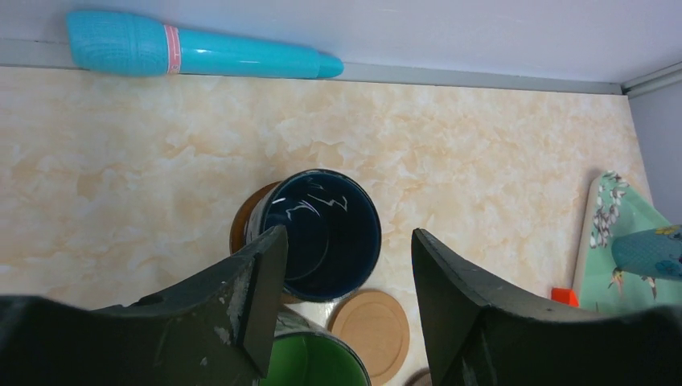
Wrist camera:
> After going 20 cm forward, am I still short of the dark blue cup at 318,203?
no
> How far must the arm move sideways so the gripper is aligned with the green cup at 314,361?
left by 2.7 cm
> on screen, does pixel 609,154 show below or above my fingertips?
above
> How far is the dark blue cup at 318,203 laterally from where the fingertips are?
left by 2.4 cm
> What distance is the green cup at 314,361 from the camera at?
28.3 cm
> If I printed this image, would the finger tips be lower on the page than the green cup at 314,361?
no
